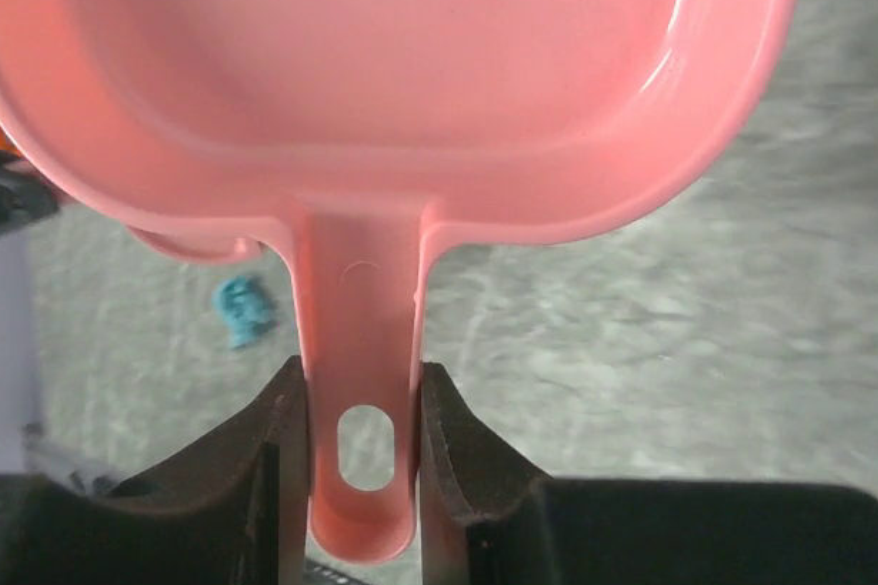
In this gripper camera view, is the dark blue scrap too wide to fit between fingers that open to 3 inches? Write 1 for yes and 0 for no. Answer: 0
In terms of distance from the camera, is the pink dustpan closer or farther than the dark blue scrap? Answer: closer
